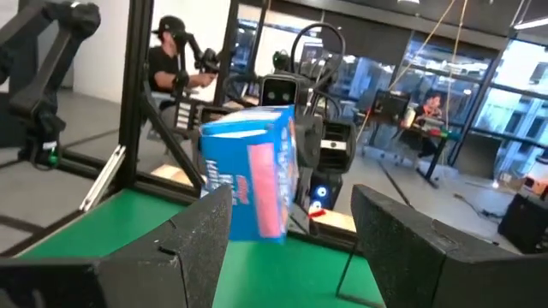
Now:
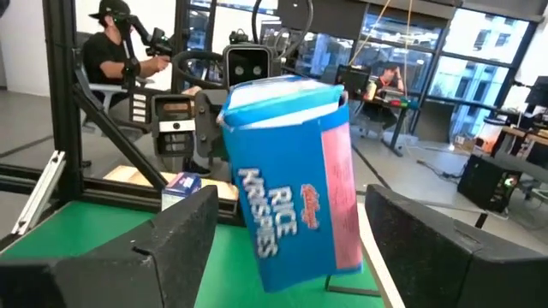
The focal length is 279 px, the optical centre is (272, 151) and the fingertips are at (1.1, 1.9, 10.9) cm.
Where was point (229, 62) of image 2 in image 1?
[264, 88]
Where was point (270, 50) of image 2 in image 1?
[298, 81]
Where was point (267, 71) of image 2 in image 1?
[294, 98]
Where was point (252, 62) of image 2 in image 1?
[282, 90]
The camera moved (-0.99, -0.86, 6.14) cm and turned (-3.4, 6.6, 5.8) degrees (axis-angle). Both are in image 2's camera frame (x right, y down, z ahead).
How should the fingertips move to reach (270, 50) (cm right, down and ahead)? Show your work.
Match in image 1: (298, 81)
Lens distortion: small, but the shift is too small to rely on once the turn is undone
Estimated depth ≈ 27.4 cm
Right of the camera = (x - centre x) * depth / focal length = (270 - 272) * 27.4 / 279 = -0.2 cm
Down from the camera = (y - centre y) * depth / focal length = (50 - 151) * 27.4 / 279 = -9.9 cm
Offset = (right, down, depth) - fingertips = (-0.2, -9.9, 27.4) - (1.1, 1.9, 10.9) = (-1.3, -11.8, 16.5) cm
Would closing now pinch that exact spot? no
